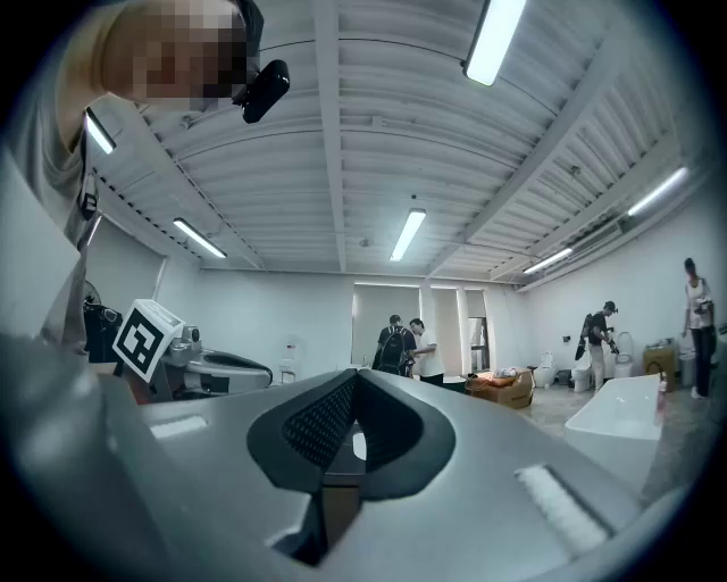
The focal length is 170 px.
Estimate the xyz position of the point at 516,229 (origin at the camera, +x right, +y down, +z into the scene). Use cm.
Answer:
(244.8, -93.9, 212.6)

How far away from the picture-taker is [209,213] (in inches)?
74.52

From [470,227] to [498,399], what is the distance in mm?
2690

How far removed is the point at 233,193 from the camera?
1.674 m

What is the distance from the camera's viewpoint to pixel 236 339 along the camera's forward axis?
312.0cm

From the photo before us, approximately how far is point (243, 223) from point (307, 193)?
50.01 inches

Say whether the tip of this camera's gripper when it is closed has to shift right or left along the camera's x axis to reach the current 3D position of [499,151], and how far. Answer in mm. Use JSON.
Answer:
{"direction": "right", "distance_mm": 1287}

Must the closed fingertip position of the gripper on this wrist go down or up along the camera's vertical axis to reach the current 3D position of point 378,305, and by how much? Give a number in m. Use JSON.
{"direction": "down", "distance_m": 0.329}

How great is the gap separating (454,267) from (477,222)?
178.8cm

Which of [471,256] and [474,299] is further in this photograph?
[474,299]

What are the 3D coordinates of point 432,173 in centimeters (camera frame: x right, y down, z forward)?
(70.5, -116.7, 149.3)

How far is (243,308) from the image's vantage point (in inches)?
131.53

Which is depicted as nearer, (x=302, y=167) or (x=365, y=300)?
(x=302, y=167)

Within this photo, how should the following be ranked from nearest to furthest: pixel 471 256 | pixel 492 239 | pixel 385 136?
pixel 385 136 < pixel 492 239 < pixel 471 256

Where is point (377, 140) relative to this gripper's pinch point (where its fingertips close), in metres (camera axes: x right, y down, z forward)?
(0.134, -1.323, 1.103)

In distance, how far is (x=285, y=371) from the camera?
2703 millimetres

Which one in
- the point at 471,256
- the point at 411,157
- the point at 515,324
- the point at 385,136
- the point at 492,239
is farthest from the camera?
the point at 515,324

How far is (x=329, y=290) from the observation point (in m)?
3.669

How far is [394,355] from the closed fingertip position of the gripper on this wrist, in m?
2.239

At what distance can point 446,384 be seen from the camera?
2.581 metres

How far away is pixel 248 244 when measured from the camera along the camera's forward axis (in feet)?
9.366

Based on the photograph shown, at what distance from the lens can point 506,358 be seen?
3336 millimetres

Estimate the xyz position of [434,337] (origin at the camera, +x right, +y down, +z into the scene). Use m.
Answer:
(1.084, 0.747, 2.442)

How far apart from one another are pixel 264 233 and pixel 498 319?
17.872ft

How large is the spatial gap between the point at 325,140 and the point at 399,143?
638 mm

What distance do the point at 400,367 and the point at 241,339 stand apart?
3246mm

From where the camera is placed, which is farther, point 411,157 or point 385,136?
point 411,157
